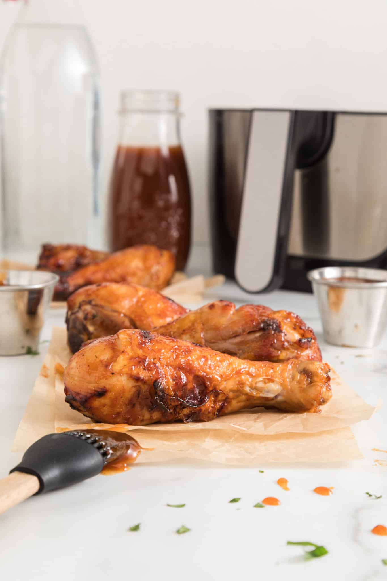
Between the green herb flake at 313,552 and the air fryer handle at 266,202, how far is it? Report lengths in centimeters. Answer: It comes to 37.9 cm.
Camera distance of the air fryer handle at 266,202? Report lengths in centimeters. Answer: That's 76.5 cm.
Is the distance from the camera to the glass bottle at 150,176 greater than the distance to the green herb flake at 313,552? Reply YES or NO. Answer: YES
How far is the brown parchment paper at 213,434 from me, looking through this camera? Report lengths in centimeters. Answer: About 50.4 cm.
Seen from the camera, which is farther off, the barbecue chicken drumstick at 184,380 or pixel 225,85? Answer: The farther one is pixel 225,85.
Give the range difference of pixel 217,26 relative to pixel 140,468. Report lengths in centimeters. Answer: It's 50.8 cm farther away.
